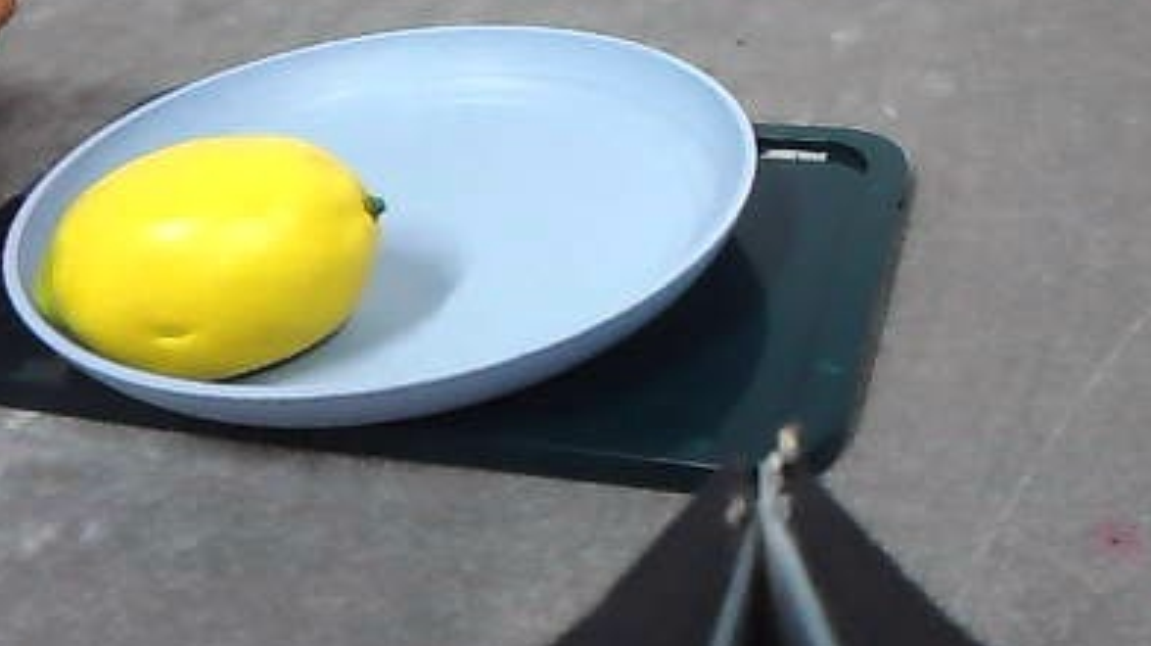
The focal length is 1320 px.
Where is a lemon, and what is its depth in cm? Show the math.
Location: (212, 253)
Endpoints: (208, 139), (208, 377)
Size in pixels = 377 - 139 = 238 px
Physical size ≈ 5.7 cm
Depth = focal length × physical size / size in pixels = 1320 × 5.7 / 238 = 31.6 cm
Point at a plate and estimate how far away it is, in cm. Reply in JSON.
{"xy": [576, 168], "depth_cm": 40.0}
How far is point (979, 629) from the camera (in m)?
0.269
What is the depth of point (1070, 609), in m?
0.272
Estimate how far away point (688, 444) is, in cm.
30.7
